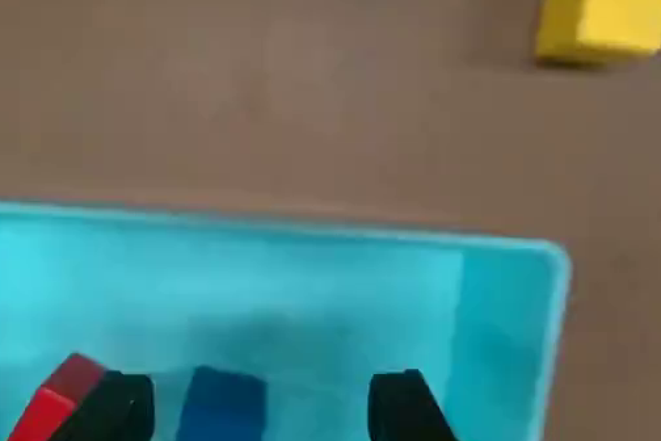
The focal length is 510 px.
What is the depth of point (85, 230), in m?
0.314
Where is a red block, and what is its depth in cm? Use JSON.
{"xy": [54, 404], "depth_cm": 27.7}
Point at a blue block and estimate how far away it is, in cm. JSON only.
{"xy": [218, 425], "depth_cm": 28.5}
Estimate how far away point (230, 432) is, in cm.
28.5
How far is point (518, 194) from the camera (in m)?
0.330
